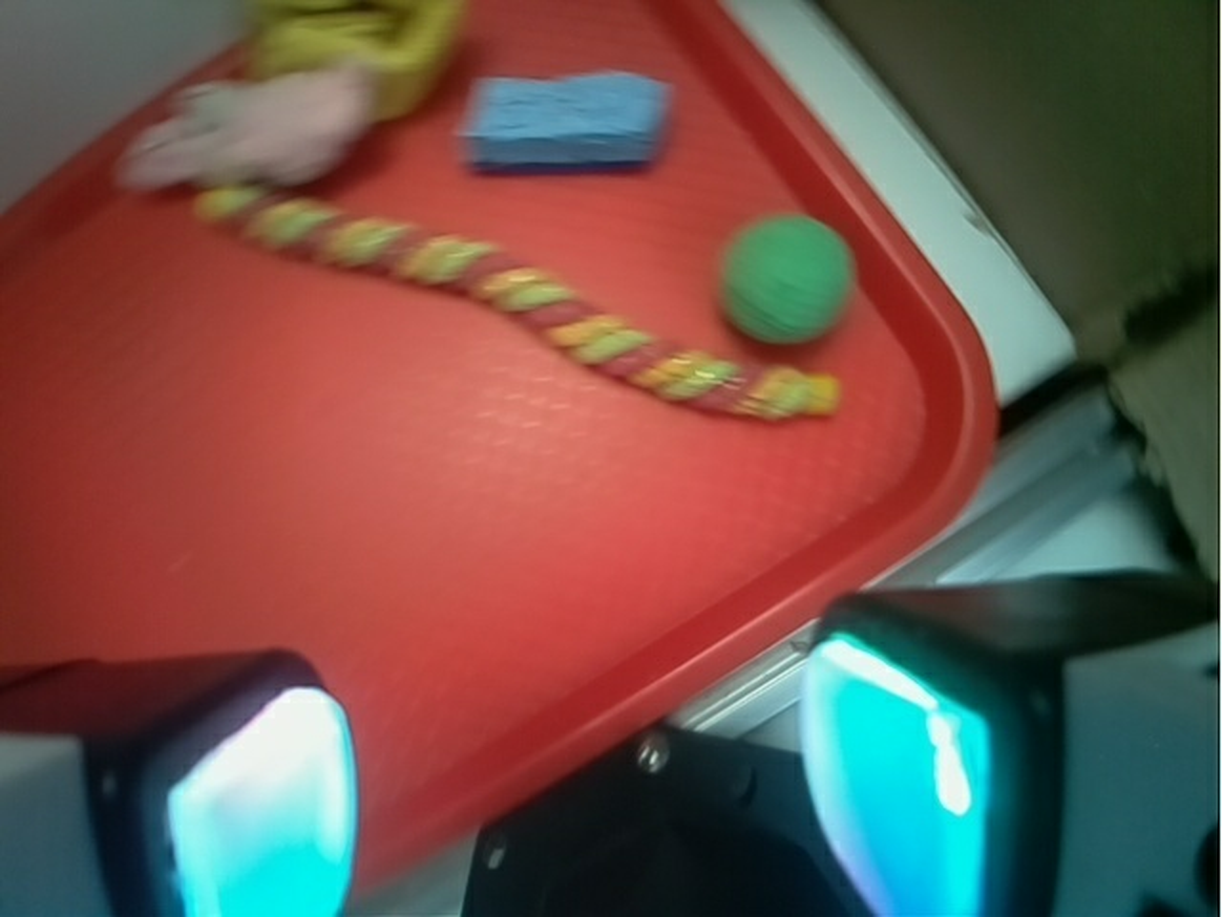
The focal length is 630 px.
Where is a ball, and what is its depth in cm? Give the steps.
Pixel: (787, 279)
Edge pixels: (720, 279), (854, 279)
Apparent size = 854 - 720 = 134 px
Physical size ≈ 4.2 cm
Distance = focal length × physical size / apparent size = 630 × 4.2 / 134 = 19.7 cm
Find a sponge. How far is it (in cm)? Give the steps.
Pixel: (566, 121)
Edge pixels: (462, 129), (666, 119)
Apparent size = √((666 - 462)² + (129 - 119)²) = 204 px
Physical size ≈ 7.4 cm
Distance = focal length × physical size / apparent size = 630 × 7.4 / 204 = 22.9 cm
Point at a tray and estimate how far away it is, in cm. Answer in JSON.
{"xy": [478, 553], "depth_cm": 21.9}
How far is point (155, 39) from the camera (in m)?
0.238
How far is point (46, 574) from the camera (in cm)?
22.9
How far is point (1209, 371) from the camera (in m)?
0.193
